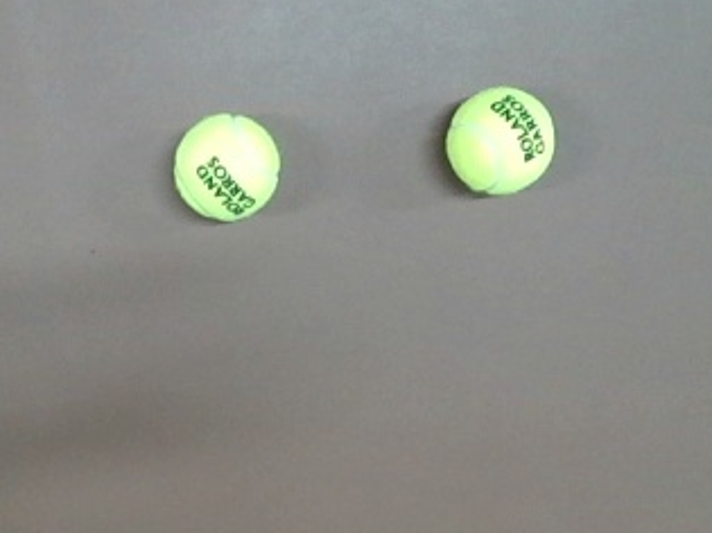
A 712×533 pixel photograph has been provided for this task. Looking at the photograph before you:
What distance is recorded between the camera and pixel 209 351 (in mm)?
627

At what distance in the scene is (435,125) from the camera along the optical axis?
0.622 m

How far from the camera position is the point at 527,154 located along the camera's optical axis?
572 millimetres

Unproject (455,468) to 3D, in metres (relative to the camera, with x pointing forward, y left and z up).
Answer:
(0.669, -0.074, -0.154)

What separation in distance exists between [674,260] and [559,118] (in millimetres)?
136

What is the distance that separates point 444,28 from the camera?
61.2cm

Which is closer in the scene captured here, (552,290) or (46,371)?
(46,371)

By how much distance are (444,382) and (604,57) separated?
0.250m

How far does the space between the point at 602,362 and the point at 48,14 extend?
1.518 feet

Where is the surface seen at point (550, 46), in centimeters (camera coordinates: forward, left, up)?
(62.5, -12.8, 14.7)

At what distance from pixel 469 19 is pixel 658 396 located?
311 mm

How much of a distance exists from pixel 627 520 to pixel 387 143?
34.9 centimetres

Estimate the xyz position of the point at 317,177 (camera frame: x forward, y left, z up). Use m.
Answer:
(0.617, 0.028, 0.061)

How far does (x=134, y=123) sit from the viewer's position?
23.30 inches

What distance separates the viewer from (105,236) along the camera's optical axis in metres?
0.602

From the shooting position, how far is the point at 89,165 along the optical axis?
0.592 m

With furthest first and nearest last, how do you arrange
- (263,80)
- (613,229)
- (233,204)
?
(613,229), (263,80), (233,204)

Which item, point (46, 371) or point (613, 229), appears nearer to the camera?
point (46, 371)

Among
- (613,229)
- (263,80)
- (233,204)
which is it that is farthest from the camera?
(613,229)

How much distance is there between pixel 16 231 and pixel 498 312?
0.349 m

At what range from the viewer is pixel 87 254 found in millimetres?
602

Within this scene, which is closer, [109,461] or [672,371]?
[109,461]

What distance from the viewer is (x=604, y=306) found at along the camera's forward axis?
663 millimetres
